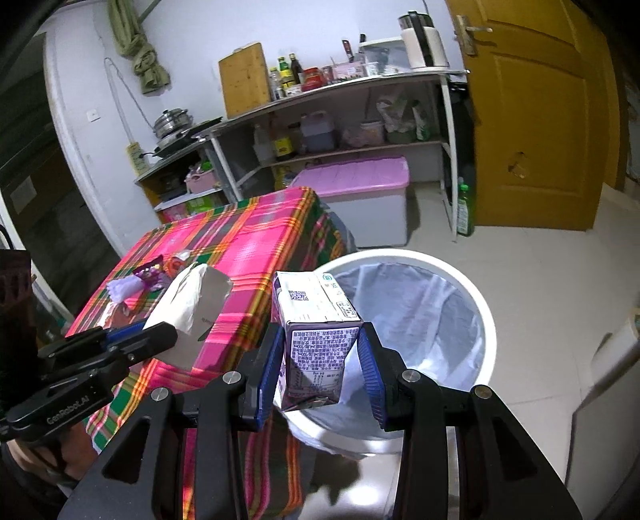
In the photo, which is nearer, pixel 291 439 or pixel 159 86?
pixel 291 439

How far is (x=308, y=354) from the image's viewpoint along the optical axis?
0.11 meters

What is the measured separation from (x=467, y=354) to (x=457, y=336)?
5.3cm

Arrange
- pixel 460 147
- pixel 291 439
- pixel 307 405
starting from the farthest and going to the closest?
pixel 460 147
pixel 291 439
pixel 307 405

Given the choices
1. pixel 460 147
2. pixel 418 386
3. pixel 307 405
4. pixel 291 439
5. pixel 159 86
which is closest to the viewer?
pixel 418 386

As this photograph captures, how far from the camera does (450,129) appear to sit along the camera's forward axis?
26.53 inches

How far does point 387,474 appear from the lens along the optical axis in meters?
0.43

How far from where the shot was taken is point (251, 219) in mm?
454

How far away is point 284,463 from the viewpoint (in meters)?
0.23

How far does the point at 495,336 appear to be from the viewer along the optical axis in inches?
7.33

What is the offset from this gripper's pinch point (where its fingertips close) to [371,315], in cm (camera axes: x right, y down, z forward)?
(7.8, 3.2, 23.1)

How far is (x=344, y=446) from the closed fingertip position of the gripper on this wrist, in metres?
0.11

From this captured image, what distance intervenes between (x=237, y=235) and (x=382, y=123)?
97.5 centimetres

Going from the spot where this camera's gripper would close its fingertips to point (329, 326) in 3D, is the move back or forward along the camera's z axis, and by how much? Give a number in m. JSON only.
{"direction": "back", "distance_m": 0.021}

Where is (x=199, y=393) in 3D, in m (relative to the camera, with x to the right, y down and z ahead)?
(-0.042, 0.043, 0.071)

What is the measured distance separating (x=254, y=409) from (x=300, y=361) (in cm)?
4.8

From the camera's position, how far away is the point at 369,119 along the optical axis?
1.11 metres

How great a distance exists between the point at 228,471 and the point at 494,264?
107.0cm

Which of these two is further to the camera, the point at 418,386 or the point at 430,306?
the point at 430,306

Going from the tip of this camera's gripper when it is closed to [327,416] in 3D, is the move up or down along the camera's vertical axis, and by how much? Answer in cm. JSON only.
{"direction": "down", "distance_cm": 10.5}

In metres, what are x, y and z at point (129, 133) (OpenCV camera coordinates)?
(-1.242, -0.889, 1.063)

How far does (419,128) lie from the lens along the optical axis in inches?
36.68

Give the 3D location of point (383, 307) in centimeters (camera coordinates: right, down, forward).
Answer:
(9.4, 5.5, 34.7)

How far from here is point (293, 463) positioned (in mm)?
241

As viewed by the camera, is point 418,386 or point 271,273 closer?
point 418,386

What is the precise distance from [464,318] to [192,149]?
4.151 feet

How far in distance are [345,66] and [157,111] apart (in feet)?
4.50
